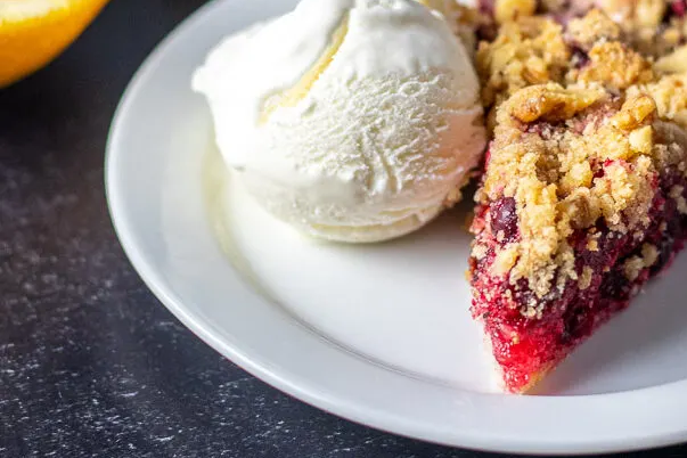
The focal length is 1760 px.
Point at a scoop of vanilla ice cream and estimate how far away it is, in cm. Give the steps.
Location: (348, 113)
Endpoints: (195, 79), (484, 140)
Size in pixels = sqrt((484 - 195)^2 + (140 - 79)^2) = 295 px
Physical size: about 5.8 cm
Distance from the camera = focal length * physical size / size in pixels = 1760 * 5.8 / 295 = 34.6 cm
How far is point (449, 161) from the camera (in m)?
0.349
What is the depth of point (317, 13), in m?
0.346
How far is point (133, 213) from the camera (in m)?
0.349
